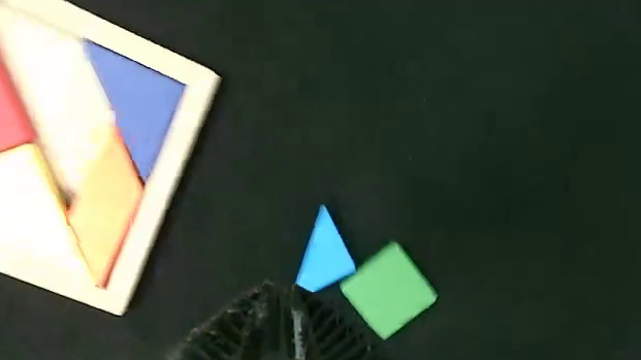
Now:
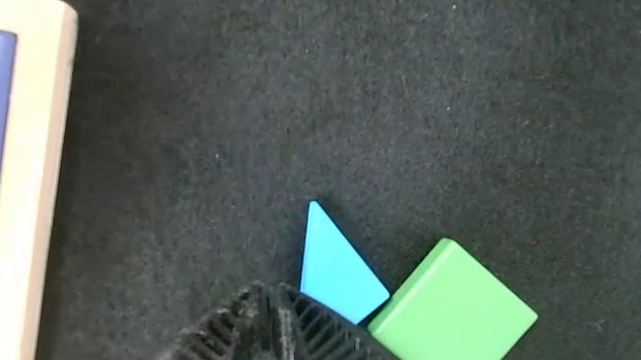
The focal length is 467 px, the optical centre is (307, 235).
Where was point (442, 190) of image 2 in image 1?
[397, 213]
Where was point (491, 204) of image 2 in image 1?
[424, 227]
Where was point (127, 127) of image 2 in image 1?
[222, 140]
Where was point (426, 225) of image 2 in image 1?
[384, 231]
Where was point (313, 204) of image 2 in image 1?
[321, 206]
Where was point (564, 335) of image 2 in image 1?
[451, 312]
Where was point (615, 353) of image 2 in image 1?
[480, 329]
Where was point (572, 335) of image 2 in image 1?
[456, 313]
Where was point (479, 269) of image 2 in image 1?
[409, 263]
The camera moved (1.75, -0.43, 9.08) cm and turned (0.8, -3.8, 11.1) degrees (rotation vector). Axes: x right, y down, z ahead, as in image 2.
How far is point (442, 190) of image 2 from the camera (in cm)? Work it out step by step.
In image 1: (397, 213)
Lens distortion: small
With the camera's turn undone = (397, 213) rotated by (-0.8, 3.8, -11.1) degrees = (424, 199)
Disparity in x = 424 - 442 = -18 px
Pixels from centre = 424 - 307 = 117 px
Depth = (focal length * move right - pixels from centre * move ahead) / disparity = (467 * 1.75 - 117 * 9.08) / (-18) = (817.25 - 1062.36) / (-18) = -245.11 / (-18) = 13.6 cm
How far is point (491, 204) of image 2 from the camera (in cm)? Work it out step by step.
In image 1: (424, 227)
Lens distortion: small
With the camera's turn undone = (424, 227) rotated by (-0.8, 3.8, -11.1) degrees = (454, 208)
Disparity in x = 454 - 491 = -37 px
Pixels from centre = 454 - 307 = 147 px
Depth = (focal length * move right - pixels from centre * move ahead) / disparity = (467 * 1.75 - 147 * 9.08) / (-37) = (817.25 - 1334.76) / (-37) = -517.51 / (-37) = 14.0 cm
